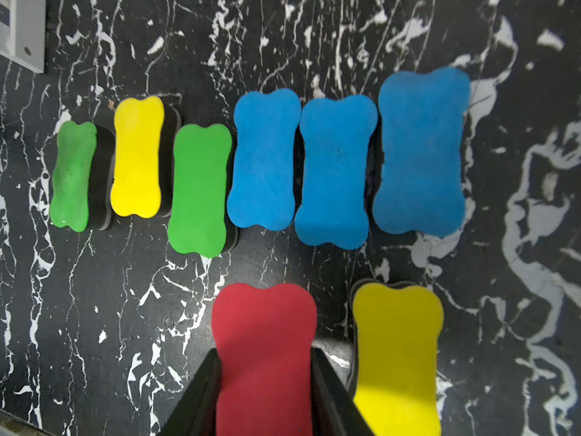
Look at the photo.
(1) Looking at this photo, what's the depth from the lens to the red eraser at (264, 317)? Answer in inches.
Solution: 3.3 in.
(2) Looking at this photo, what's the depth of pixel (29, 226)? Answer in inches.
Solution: 7.5 in.
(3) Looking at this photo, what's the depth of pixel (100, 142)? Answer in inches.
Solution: 6.2 in.
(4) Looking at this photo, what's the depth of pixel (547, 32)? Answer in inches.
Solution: 5.1 in.
